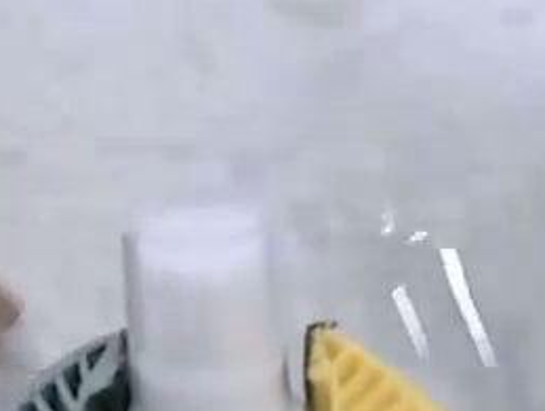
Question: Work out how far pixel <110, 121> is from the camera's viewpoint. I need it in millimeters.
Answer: 299 mm.

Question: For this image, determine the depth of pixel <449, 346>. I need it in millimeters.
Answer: 266 mm.

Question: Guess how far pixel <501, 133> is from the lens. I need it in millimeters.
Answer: 286 mm.

